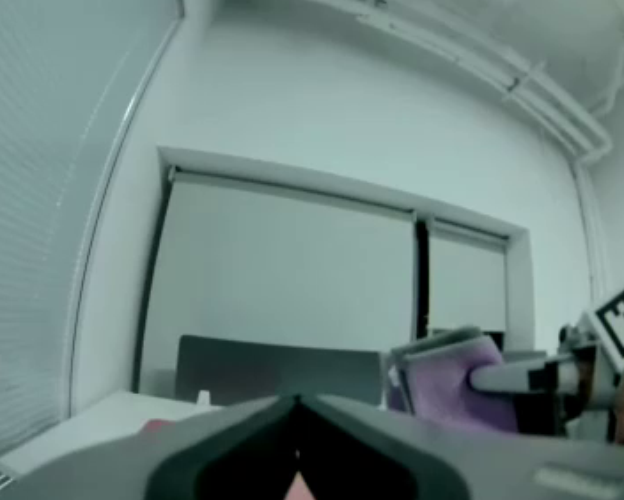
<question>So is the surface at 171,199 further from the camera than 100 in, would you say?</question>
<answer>no</answer>
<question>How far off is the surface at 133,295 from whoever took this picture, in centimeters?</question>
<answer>99.1</answer>
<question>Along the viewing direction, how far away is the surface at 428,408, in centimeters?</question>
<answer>23.9</answer>
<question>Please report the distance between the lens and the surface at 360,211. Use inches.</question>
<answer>54.3</answer>
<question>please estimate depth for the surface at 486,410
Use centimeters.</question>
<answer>21.7</answer>
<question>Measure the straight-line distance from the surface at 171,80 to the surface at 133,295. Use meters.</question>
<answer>0.978</answer>
